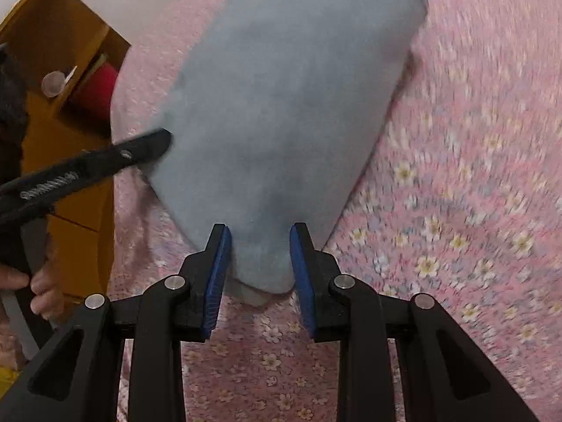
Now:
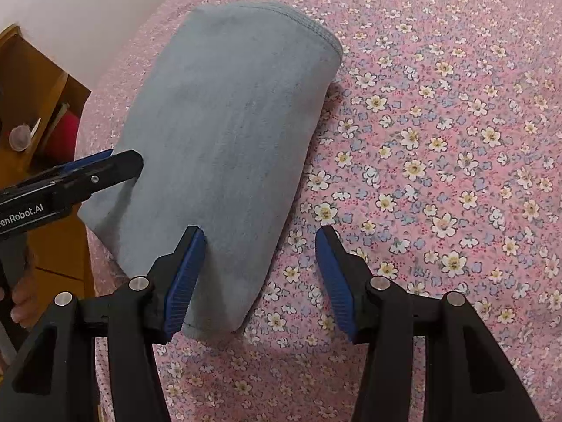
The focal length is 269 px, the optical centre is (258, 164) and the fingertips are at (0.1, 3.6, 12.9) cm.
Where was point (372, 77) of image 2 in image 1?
[453, 50]
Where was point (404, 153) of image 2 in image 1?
[484, 127]
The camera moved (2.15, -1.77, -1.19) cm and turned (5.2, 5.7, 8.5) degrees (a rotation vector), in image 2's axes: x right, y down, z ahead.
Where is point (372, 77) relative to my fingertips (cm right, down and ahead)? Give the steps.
Same point in image 1: (453, 50)
Lens distortion: too large to triangulate
Depth ≈ 13.3 cm
Right of the camera ≈ 6.3 cm
Down from the camera ≈ -4.7 cm
From the fingertips = (right, down, depth) - fingertips = (6.3, -4.7, 13.3) - (0.1, 3.6, 12.9) = (6.2, -8.3, 0.4) cm
Would closing now pinch that exact spot? no
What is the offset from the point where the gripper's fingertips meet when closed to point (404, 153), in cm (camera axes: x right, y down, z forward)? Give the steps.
Same point in image 1: (484, 127)
Lens distortion: too large to triangulate
Depth ≈ 11.0 cm
Right of the camera ≈ 6.7 cm
Down from the camera ≈ -0.5 cm
From the fingertips = (right, down, depth) - fingertips = (6.7, -0.5, 11.0) - (0.1, 3.6, 12.9) = (6.6, -4.1, -1.9) cm
Would closing now pinch that exact spot? no
